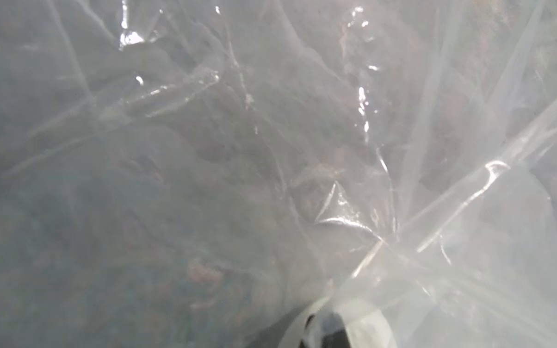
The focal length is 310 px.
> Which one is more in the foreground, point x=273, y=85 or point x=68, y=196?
Point x=68, y=196
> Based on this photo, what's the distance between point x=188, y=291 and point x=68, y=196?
41 mm
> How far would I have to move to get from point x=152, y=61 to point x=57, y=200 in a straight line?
46 mm
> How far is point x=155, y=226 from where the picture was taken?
103 mm
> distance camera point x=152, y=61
107 mm
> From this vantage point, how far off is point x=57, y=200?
95 mm
